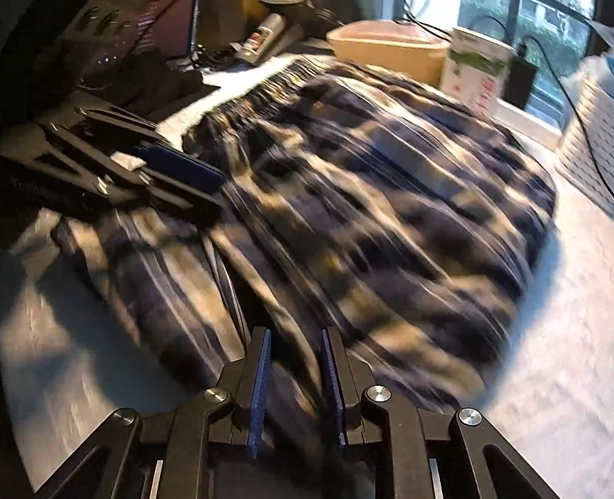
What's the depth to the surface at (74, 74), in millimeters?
106 millimeters

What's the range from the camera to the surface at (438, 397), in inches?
3.8 inches

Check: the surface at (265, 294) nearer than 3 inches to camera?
no

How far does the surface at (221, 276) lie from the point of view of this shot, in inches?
5.4 inches

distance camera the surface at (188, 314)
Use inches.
4.7 inches

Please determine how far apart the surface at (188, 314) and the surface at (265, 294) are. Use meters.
0.035 meters

